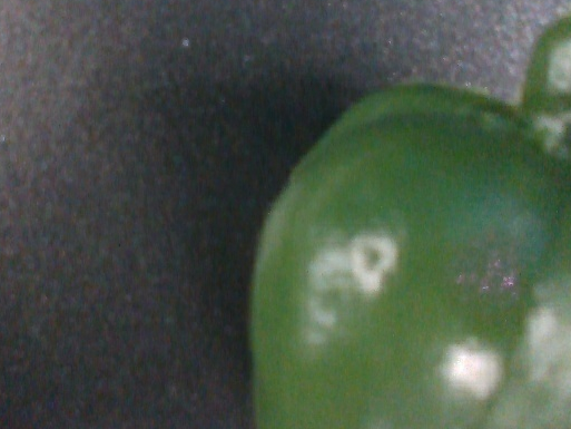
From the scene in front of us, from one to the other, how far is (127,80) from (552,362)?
62mm

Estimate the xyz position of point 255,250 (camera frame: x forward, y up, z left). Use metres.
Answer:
(0.087, -0.005, 0.004)

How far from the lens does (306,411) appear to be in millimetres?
52

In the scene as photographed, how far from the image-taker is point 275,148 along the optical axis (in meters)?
0.087

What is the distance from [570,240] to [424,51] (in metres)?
0.046

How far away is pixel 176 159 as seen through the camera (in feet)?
0.283

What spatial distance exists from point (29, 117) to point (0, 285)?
0.022 meters

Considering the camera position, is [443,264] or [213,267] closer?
[443,264]

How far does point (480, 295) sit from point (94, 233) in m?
0.055

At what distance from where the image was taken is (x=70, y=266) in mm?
86

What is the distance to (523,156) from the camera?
0.166 ft

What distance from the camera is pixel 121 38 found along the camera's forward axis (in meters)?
0.086

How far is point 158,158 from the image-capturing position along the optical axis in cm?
8.6

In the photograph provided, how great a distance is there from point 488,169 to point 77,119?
0.183 feet

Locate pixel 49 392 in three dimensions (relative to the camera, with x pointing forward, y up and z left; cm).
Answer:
(8.7, -2.3, 3.0)

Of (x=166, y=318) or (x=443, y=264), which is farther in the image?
(x=166, y=318)

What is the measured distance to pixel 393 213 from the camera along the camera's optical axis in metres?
0.048

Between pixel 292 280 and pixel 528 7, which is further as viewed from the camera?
pixel 528 7

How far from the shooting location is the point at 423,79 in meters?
0.087

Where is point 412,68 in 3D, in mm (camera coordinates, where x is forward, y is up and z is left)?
(86, 19, -16)
